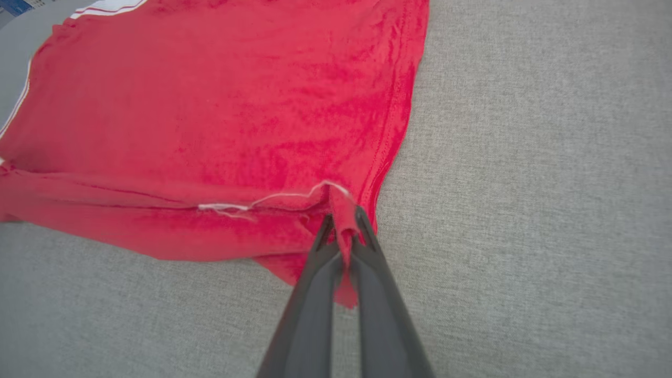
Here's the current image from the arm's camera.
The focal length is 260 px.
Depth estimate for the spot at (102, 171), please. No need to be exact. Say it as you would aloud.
seven inches
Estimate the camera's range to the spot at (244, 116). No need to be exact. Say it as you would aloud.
seven inches
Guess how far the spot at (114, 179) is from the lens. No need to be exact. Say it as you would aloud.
seven inches
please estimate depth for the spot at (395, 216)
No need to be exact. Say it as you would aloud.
six inches
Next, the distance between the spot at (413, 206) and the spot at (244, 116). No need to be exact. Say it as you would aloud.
five inches
